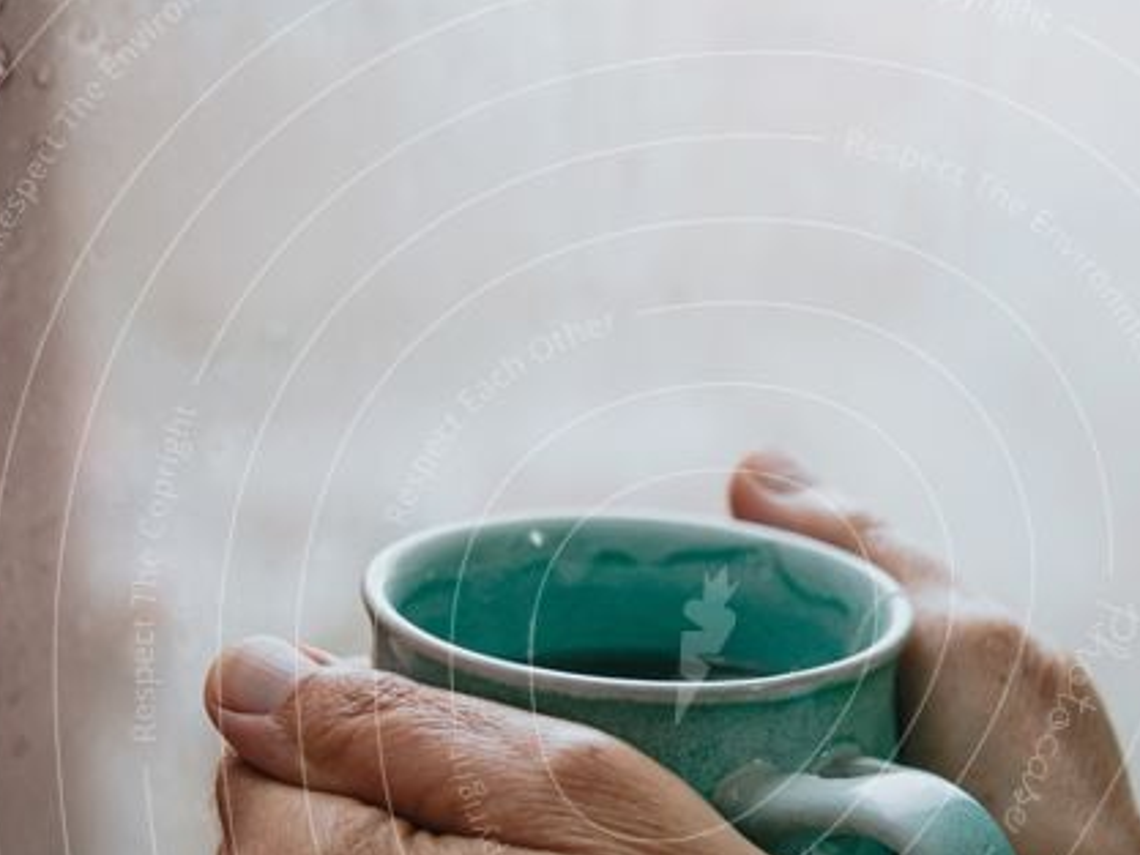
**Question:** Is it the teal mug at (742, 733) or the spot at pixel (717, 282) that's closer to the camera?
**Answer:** teal mug at (742, 733)

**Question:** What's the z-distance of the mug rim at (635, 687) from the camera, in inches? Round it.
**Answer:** 16

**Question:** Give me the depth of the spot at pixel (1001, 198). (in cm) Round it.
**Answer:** 51

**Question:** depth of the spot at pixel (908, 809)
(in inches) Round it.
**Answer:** 16

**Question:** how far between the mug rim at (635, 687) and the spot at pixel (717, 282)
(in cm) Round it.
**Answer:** 13

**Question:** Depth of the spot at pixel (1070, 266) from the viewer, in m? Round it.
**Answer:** 0.53

